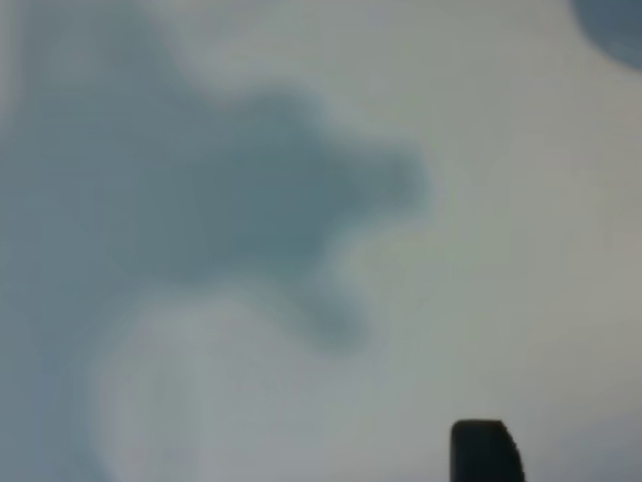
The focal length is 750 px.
### How far back from the lens is the surface at (163, 164)?
[A] 289 millimeters
[B] 170 millimeters
[A] 289 millimeters

### How far does the surface at (433, 338) lie from the point of view of this shot?
[A] 459 millimeters
[B] 286 millimeters
[B] 286 millimeters

### I want to know how far the surface at (166, 314) is from the camera.
[A] 165 millimeters
[B] 289 millimeters
[B] 289 millimeters

